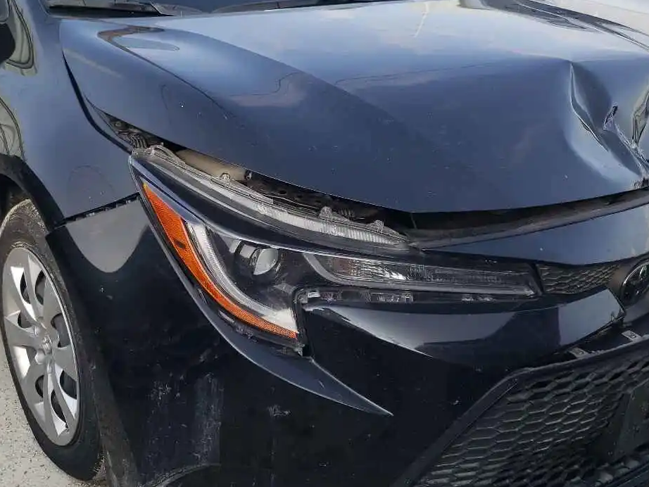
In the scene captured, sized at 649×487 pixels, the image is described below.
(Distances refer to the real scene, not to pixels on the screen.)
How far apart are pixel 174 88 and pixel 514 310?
78cm

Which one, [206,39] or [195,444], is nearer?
[195,444]

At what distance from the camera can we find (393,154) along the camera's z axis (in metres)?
1.63

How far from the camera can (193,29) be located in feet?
6.78

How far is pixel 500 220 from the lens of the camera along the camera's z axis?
1.63 metres

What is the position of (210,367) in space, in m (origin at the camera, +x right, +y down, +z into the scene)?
(-0.20, 0.22, 1.61)

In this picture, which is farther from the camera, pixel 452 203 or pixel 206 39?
pixel 206 39

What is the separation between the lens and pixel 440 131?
1687 millimetres

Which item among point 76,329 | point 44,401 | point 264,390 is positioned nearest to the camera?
point 264,390

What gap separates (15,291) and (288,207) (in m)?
0.96

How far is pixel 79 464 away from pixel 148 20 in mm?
1064

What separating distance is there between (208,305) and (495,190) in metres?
0.55

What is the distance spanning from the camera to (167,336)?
1653mm

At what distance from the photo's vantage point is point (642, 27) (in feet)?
12.7

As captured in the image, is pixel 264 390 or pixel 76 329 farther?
pixel 76 329

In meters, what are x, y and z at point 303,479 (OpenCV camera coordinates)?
(-0.04, 0.42, 1.62)

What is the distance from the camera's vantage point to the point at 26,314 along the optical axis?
2196 millimetres

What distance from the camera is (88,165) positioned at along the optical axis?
5.91ft

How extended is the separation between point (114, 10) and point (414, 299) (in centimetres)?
113

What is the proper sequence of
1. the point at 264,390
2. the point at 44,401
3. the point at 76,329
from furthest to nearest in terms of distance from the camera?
the point at 44,401, the point at 76,329, the point at 264,390

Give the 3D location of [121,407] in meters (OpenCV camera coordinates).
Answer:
(-0.40, 0.32, 1.77)

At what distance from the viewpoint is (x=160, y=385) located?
1.69 meters

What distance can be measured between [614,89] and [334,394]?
3.12 feet
